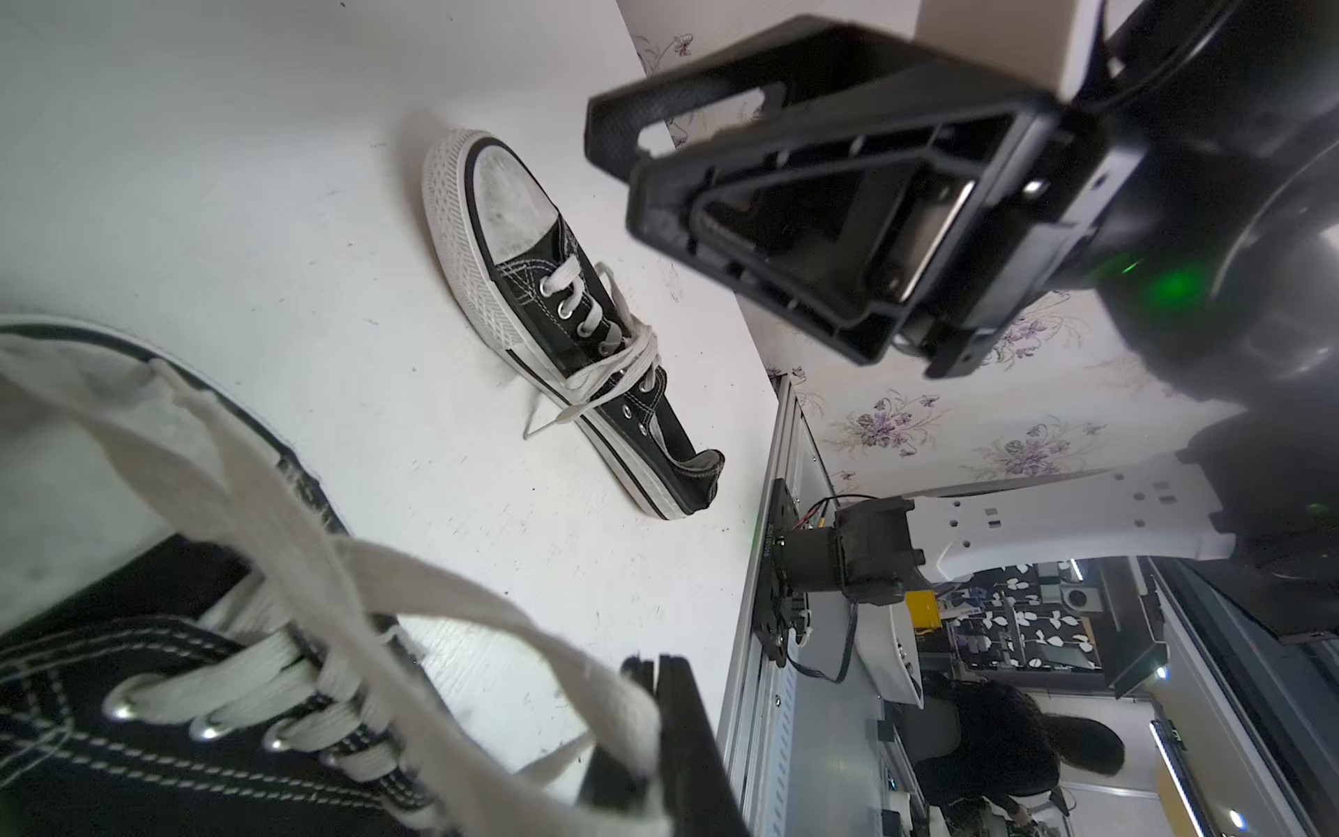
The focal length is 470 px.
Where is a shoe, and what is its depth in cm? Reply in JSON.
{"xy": [560, 326], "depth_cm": 24.5}
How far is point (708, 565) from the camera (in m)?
0.40
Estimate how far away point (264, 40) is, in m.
0.18
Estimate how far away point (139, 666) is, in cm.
9.7
